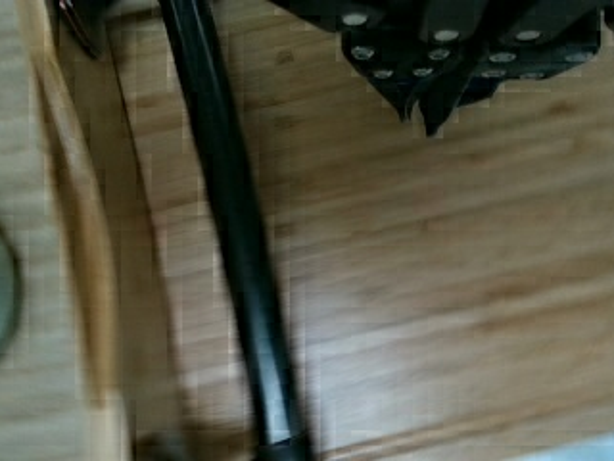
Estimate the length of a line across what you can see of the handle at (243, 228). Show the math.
Real size: about 2.0 cm
Edges: (217, 234), (264, 224)
Size in the image = sqrt((264 - 217)^2 + (234 - 224)^2) = 48 px
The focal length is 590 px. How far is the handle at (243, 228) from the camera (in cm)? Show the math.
Depth = focal length * real size / size in the image = 590 * 2.0 / 48 = 24.6 cm
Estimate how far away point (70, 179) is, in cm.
22.9
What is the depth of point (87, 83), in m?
0.265
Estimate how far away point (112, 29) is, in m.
0.335
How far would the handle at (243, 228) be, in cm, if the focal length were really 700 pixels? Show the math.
Depth = focal length * real size / size in the image = 700 * 2.0 / 48 = 29.2 cm
